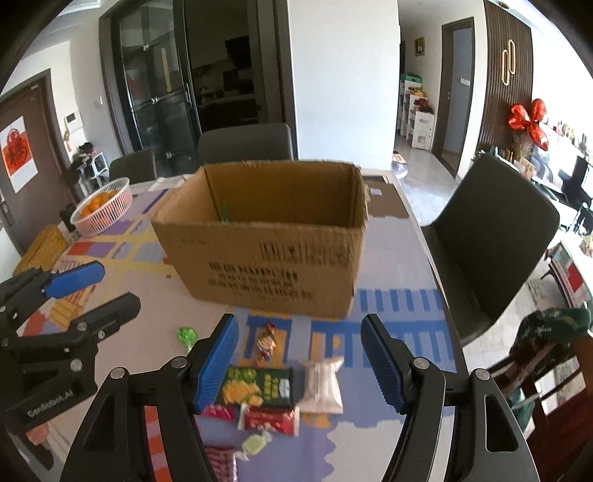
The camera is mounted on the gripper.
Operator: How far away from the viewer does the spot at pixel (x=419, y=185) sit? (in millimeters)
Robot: Approx. 2063 millimeters.
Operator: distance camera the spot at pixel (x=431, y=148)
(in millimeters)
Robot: Approx. 2776 millimeters.
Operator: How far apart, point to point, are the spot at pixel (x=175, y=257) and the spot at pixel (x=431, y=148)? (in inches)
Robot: Approx. 146 inches.
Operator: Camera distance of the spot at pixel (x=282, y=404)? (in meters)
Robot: Approx. 0.20 meters.
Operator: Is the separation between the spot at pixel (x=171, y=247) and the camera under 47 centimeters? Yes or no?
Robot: Yes.
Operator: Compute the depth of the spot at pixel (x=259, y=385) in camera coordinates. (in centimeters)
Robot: Approx. 22 centimeters.
